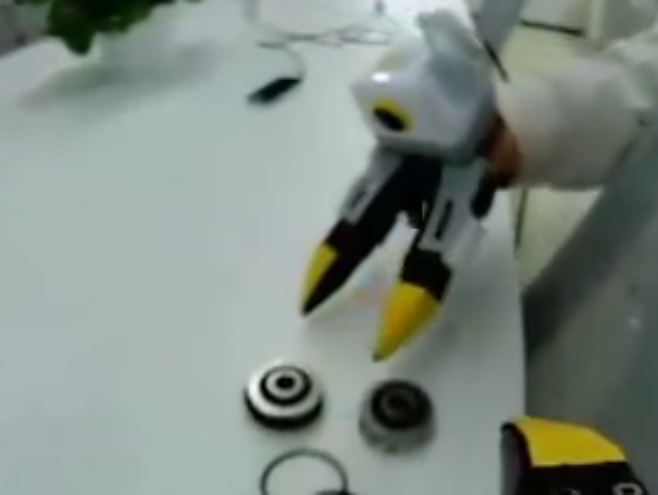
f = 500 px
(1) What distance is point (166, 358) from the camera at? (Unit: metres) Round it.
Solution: About 0.31 metres from the camera.
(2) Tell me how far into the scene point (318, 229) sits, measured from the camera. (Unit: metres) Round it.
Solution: Close to 0.43 metres.
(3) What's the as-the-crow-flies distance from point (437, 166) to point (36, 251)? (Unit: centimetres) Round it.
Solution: Somewhere around 34 centimetres.
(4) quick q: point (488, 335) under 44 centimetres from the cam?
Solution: Yes.
